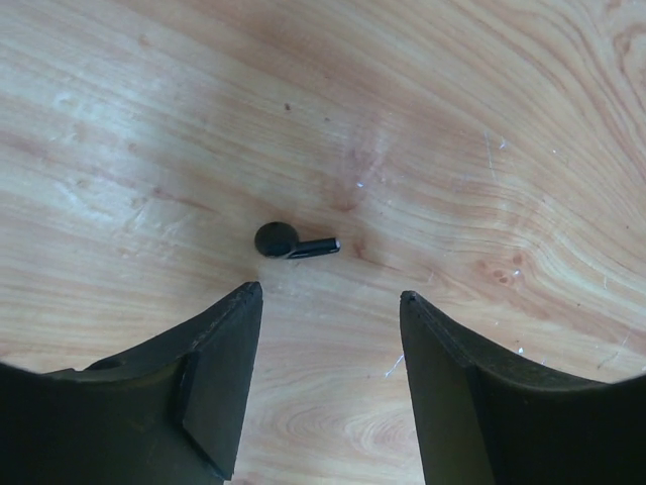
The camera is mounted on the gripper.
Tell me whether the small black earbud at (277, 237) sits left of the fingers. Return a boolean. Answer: true
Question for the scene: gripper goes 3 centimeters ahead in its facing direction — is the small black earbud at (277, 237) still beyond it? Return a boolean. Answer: false
